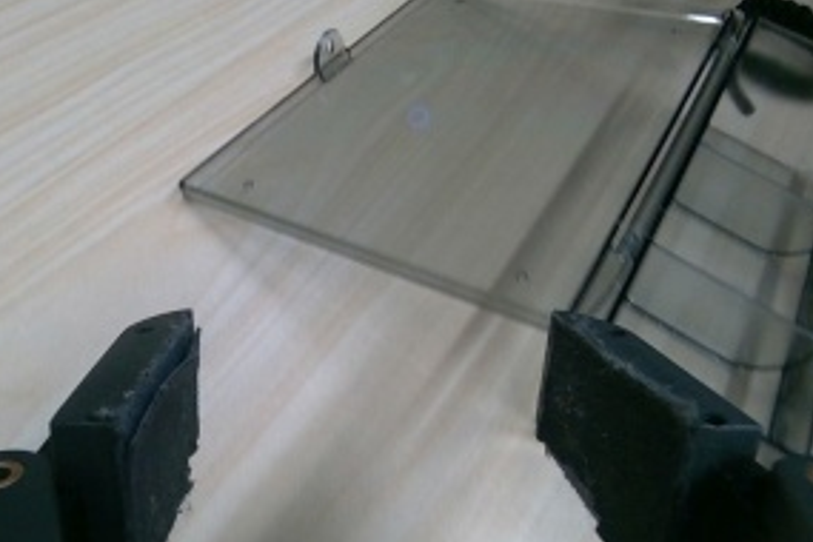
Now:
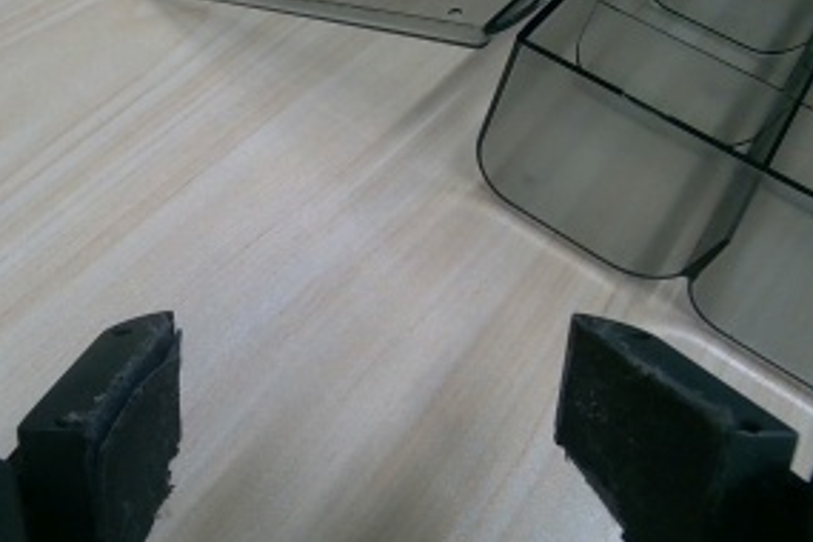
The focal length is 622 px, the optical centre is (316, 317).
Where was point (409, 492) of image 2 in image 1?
out of view
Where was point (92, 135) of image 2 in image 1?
hidden
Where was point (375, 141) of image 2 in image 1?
[431, 374]
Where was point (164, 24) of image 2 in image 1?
[208, 238]
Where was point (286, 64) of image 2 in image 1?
[335, 284]
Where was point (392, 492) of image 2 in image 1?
out of view
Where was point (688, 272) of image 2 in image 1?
hidden
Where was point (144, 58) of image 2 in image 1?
[192, 282]
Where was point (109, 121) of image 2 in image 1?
hidden
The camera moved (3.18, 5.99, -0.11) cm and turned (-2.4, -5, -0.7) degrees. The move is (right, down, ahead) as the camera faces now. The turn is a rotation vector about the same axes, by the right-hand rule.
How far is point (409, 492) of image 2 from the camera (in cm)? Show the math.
In image 1: out of view, so can't triangulate
Depth by eye ≈ 12.9 cm
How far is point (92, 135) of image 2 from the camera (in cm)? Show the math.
In image 1: hidden, so can't triangulate
Depth by eye ≈ 17.0 cm
